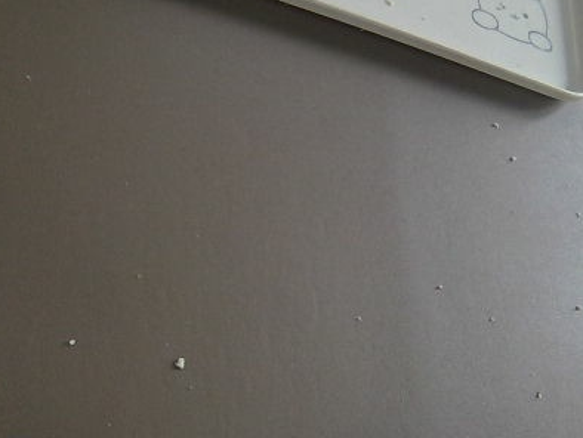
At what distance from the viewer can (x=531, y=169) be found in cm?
37.9

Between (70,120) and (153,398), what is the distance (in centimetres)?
11.2

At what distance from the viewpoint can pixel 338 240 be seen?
0.308 metres

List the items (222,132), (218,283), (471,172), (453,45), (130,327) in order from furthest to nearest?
1. (453,45)
2. (471,172)
3. (222,132)
4. (218,283)
5. (130,327)

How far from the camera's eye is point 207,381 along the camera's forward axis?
10.19 inches

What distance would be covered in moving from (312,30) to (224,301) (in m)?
0.147

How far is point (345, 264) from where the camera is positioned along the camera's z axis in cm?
30.5

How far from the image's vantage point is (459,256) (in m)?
0.335

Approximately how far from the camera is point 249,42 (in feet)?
1.058

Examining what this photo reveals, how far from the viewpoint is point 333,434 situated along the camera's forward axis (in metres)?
0.274

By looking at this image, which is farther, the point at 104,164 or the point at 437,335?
the point at 437,335

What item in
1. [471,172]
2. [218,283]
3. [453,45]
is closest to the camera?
[218,283]

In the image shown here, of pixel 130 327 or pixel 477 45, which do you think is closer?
pixel 130 327

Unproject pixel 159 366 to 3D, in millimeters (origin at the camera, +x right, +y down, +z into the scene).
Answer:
(-49, 55, 253)

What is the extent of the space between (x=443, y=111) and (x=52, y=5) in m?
0.194

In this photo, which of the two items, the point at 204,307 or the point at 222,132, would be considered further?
the point at 222,132

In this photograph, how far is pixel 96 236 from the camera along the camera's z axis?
260mm

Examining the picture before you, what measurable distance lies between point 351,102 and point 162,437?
181 millimetres

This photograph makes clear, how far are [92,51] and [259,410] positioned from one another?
6.28 inches

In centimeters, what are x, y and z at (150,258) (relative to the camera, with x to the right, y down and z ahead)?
(-5.5, 1.5, 26.6)

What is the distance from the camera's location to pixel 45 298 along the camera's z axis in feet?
0.799

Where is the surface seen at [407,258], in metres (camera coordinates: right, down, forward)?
(0.054, 0.018, 0.321)

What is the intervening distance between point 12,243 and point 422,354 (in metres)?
0.177
